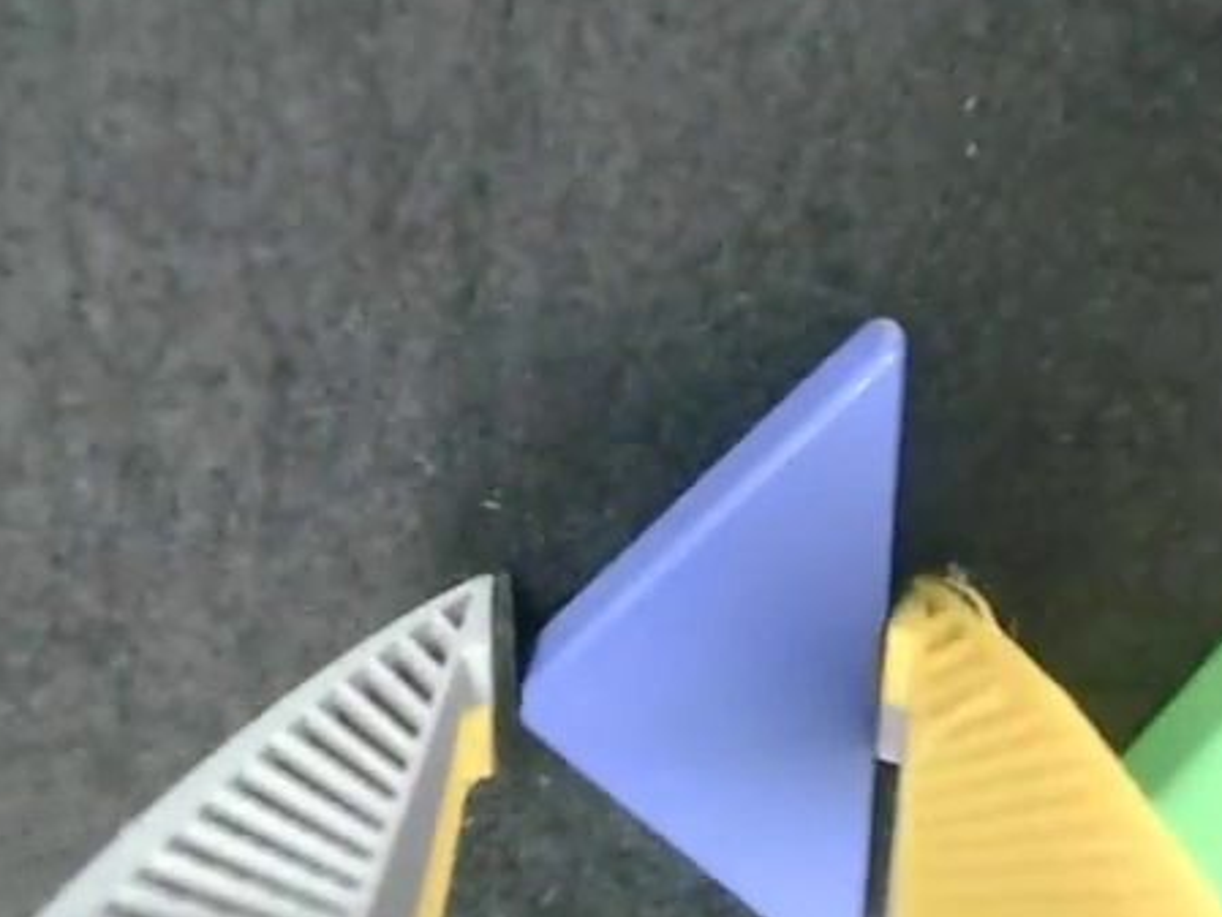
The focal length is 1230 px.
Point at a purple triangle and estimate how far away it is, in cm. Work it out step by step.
Pixel: (733, 662)
Edges: (546, 625), (874, 652)
Span in the image = sqrt((874 - 546)^2 + (652 - 625)^2) = 329 px
Real span ≈ 3.0 cm
Depth = focal length * real span / span in the image = 1230 * 3.0 / 329 = 11.2 cm
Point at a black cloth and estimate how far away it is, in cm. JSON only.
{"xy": [148, 199], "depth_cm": 10.1}
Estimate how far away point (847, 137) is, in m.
0.10
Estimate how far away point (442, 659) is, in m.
0.11
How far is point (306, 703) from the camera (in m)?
0.10
